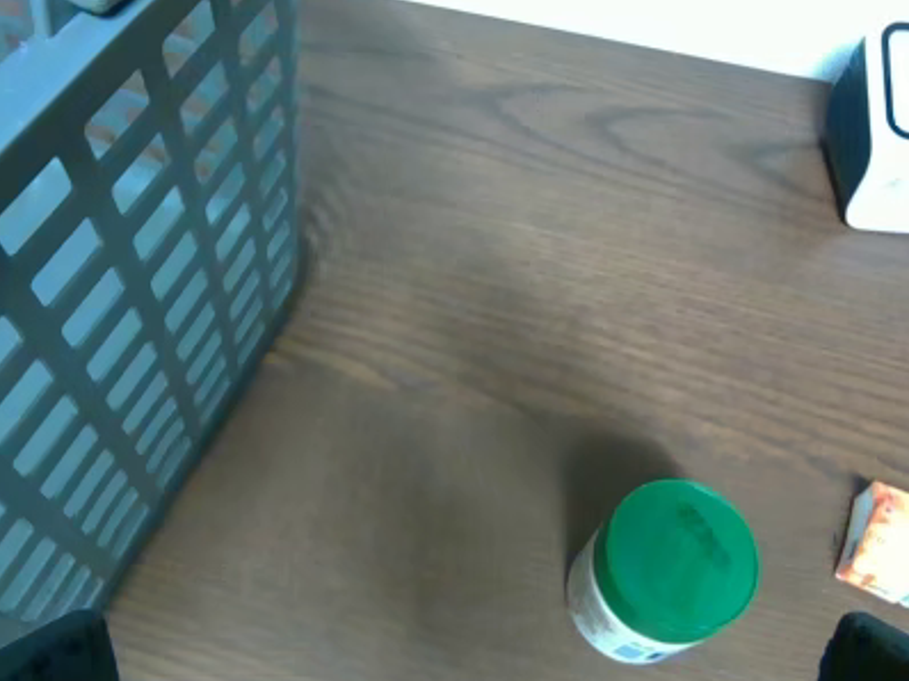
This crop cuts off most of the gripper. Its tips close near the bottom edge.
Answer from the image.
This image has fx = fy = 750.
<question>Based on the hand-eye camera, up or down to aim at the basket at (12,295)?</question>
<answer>up</answer>
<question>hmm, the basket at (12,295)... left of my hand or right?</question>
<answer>left</answer>
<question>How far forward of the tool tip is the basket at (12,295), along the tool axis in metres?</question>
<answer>0.107 metres</answer>
